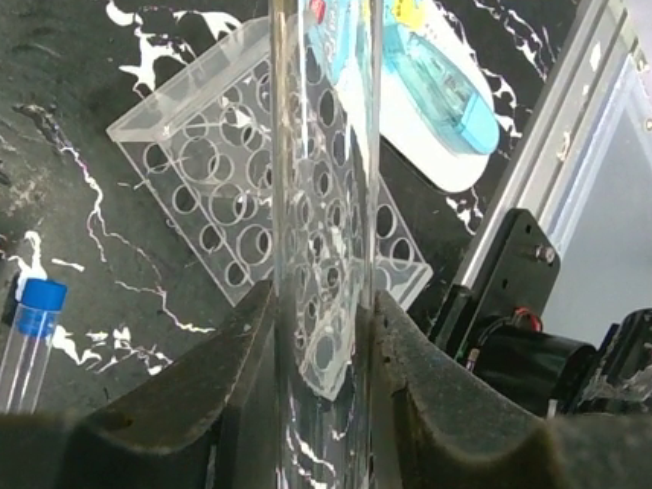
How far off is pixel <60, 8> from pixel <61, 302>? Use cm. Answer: Roughly 9.4 centimeters.
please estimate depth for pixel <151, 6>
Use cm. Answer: Estimated at 23.0 centimeters.
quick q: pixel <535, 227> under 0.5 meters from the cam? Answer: Yes.
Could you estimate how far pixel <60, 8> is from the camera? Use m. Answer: The camera is 0.209 meters from pixel <60, 8>.
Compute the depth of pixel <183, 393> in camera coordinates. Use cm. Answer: Depth: 8.5 centimeters.
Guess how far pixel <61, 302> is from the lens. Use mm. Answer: 211 millimeters or so.
